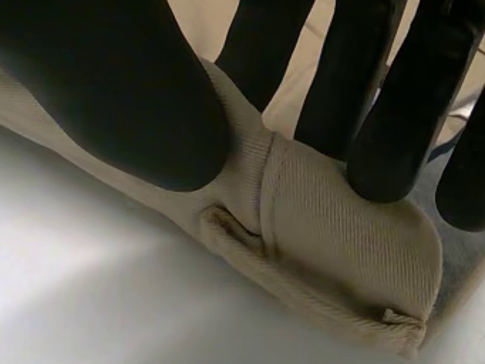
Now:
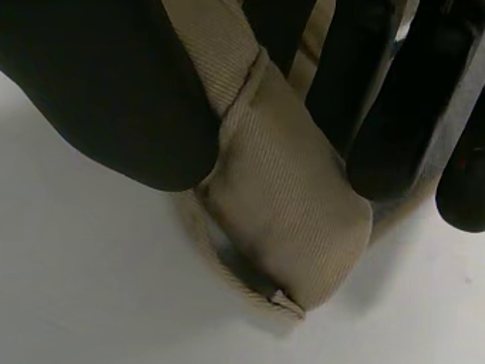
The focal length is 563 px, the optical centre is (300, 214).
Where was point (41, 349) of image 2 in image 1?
out of view
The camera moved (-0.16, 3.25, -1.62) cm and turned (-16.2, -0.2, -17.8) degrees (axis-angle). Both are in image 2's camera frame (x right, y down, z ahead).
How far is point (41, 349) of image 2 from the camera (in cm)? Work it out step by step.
Match in image 1: out of view, so can't triangulate
Estimated depth: about 11.4 cm
